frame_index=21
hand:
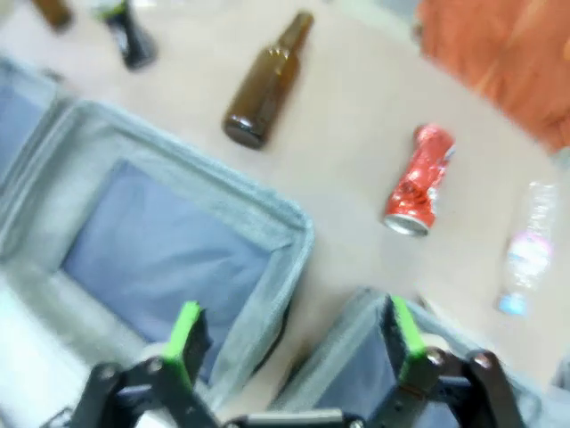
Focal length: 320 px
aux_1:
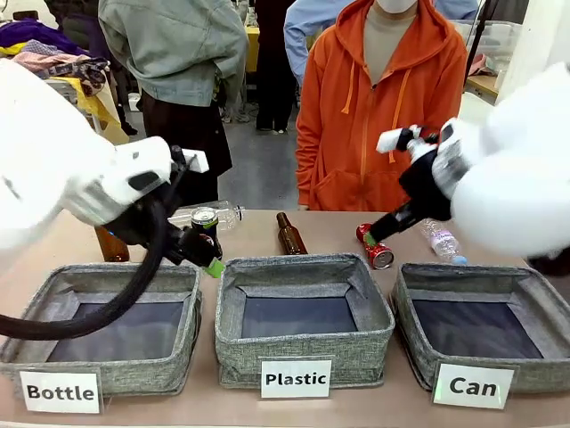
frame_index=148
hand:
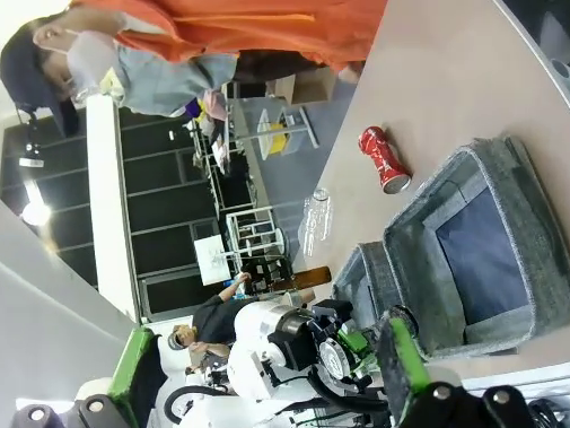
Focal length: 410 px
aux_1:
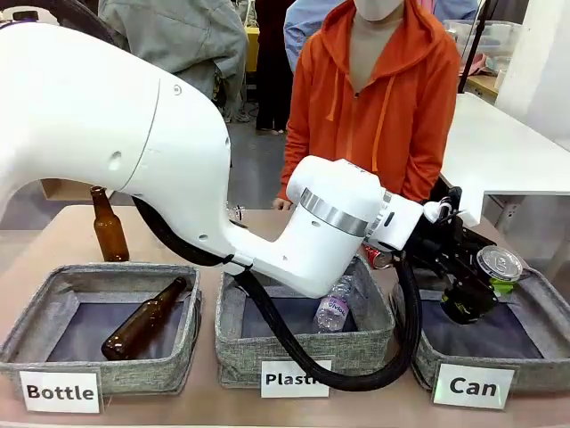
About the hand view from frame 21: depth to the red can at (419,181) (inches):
13
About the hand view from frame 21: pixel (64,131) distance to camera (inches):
11
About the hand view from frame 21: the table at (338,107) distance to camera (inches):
15
